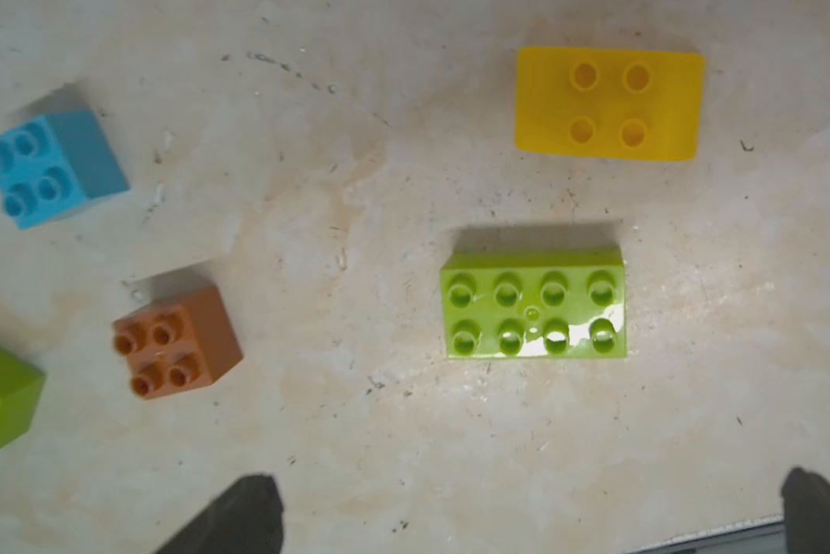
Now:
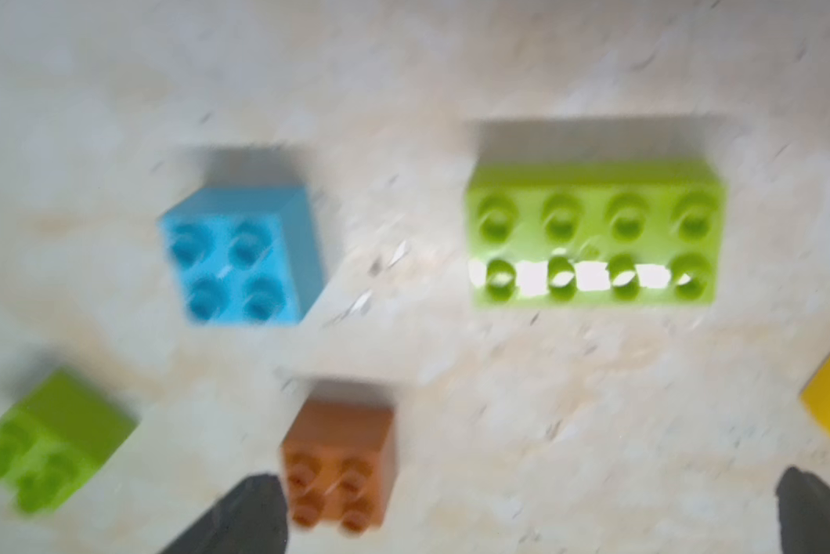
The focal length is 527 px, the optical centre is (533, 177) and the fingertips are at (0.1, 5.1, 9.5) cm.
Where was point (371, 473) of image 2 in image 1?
[182, 326]
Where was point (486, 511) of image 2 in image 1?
[327, 369]
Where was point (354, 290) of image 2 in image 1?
[150, 184]
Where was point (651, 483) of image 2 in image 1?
[443, 284]
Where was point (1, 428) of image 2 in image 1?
out of view
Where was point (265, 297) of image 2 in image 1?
[48, 179]
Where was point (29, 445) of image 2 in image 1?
out of view
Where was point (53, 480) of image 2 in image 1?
out of view
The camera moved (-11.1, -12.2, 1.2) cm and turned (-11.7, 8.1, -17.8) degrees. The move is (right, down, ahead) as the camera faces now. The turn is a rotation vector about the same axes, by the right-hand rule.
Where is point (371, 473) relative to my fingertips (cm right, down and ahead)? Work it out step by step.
Match in image 1: (182, 326)
Lens distortion: small
Without the rotation = (182, 326) rotated by (11.7, -8.1, 17.8) degrees = (54, 90)
Parallax in y = 90 − 473 = -383 px
Pixels from centre = 90 − 177 = -87 px
Depth = (focal length × move down − pixels from centre × move ahead) / parallax = (527 × (-12.2) − (-87) × 1.2) / (-383) = (-6429.4 − (-104.4)) / (-383) = -6325 / (-383) = 16.5 cm
Right of the camera ≈ -5.1 cm
Down from the camera ≈ 8.6 cm
From the fingertips = (right, down, depth) − fingertips = (-5.1, 8.6, 16.5) − (0.1, 5.1, 9.5) = (-5.2, 3.5, 7.0) cm
Is that point where the fingertips would close? no
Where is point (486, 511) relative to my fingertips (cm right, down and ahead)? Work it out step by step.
Match in image 1: (327, 369)
Lens distortion: small
Without the rotation = (327, 369) rotated by (11.7, -8.1, 17.8) degrees = (212, 180)
Parallax in y = 180 − 511 = -331 px
Pixels from centre = 180 − 177 = 3 px
Depth = (focal length × move down − pixels from centre × move ahead) / parallax = (527 × (-12.2) − 3 × 1.2) / (-331) = (-6429.4 − 3.6) / (-331) = -6433 / (-331) = 19.4 cm
Right of the camera ≈ -1.7 cm
Down from the camera ≈ 11.4 cm
From the fingertips = (right, down, depth) − fingertips = (-1.7, 11.4, 19.4) − (0.1, 5.1, 9.5) = (-1.8, 6.3, 9.9) cm
Is that point where the fingertips would close? no
